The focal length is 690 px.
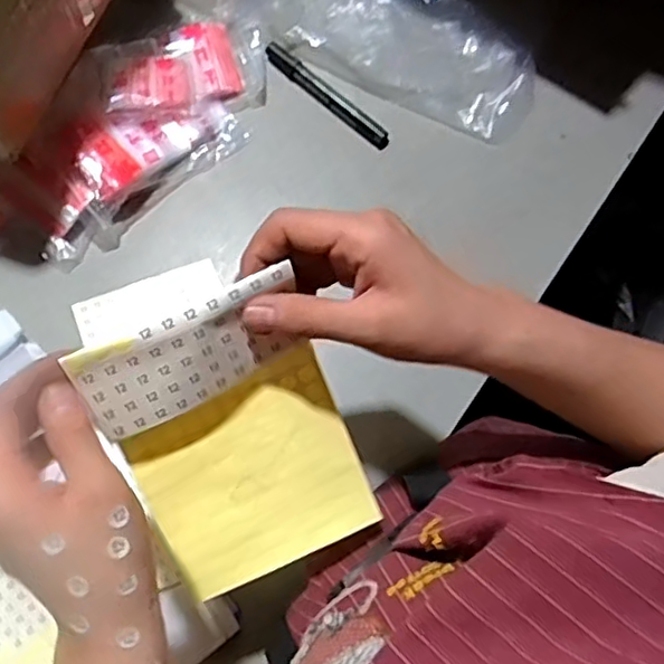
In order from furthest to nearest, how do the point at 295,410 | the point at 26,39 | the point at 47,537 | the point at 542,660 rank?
1. the point at 26,39
2. the point at 295,410
3. the point at 47,537
4. the point at 542,660

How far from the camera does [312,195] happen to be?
1.970 feet

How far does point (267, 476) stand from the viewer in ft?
1.356

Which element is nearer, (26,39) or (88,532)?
(88,532)

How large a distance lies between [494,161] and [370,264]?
0.336m

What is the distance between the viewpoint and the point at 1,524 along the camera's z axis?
28.7 centimetres

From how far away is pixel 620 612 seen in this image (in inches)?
9.84

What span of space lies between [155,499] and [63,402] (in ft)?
0.308

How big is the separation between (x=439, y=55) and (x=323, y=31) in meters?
0.107

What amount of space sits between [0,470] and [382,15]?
0.516 meters

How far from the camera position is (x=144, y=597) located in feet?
1.003

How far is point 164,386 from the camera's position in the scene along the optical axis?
354 mm

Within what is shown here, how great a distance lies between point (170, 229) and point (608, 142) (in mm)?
392

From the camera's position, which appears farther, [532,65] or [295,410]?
[532,65]

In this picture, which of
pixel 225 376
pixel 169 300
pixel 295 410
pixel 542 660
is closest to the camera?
pixel 542 660

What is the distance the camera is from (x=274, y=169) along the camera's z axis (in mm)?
610

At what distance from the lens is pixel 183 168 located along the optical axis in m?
0.599

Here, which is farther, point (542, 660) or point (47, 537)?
point (47, 537)

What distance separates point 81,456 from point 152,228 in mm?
326

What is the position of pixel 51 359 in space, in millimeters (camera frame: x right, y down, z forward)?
(-137, 13, 330)

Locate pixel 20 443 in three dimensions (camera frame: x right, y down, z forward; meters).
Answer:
(-0.143, 0.051, 0.308)

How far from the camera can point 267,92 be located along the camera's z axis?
62.7cm

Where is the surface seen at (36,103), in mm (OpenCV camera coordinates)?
(-231, -178, 534)
